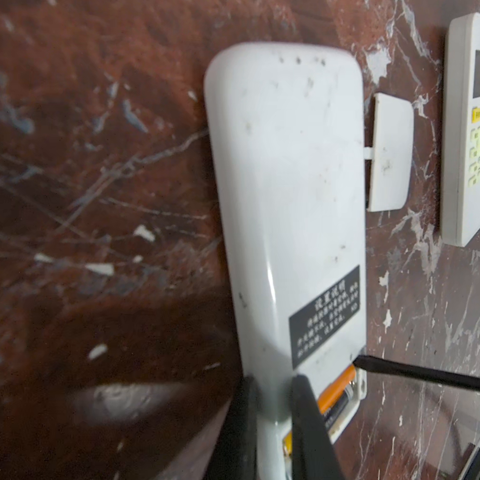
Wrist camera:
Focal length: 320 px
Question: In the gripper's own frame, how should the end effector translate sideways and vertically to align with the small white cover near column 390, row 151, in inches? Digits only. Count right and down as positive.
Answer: (2.1, -1.8)

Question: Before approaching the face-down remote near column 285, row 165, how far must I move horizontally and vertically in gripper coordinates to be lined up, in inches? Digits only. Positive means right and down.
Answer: (0.1, -2.4)

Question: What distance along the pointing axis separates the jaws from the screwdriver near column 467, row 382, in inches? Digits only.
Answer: 0.6

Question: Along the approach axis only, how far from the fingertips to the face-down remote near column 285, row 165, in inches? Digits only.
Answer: 0.6

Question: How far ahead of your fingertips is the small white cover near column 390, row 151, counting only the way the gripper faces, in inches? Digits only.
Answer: 3.2

